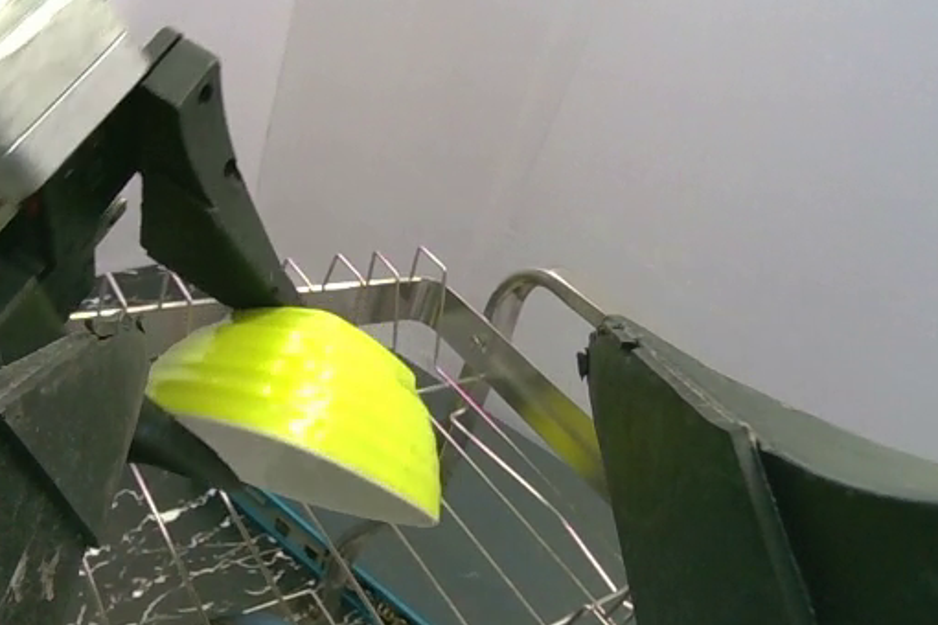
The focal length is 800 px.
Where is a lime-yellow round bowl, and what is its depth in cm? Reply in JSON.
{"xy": [291, 392], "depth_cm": 23.6}
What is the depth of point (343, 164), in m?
1.06
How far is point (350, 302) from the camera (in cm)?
42.2
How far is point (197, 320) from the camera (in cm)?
37.2
